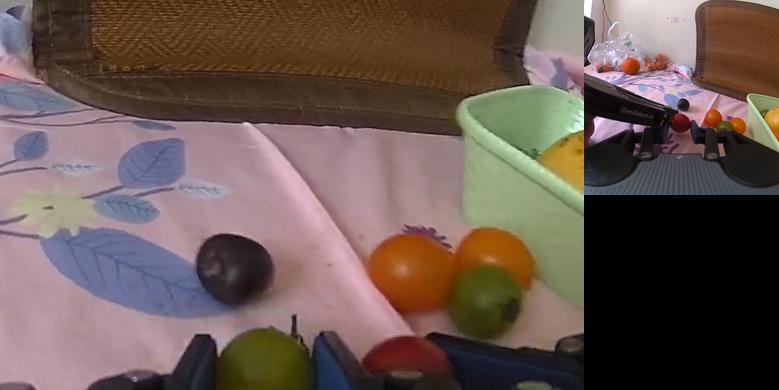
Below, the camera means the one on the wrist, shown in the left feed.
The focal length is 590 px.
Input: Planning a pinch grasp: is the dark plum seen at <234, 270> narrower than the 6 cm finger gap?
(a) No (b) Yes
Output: (b) Yes
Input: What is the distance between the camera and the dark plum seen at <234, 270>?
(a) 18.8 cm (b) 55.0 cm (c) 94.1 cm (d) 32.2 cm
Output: (a) 18.8 cm
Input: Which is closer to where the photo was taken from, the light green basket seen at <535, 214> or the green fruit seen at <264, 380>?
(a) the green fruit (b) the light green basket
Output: (a) the green fruit
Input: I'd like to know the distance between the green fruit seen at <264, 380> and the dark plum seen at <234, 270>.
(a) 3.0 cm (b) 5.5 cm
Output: (b) 5.5 cm
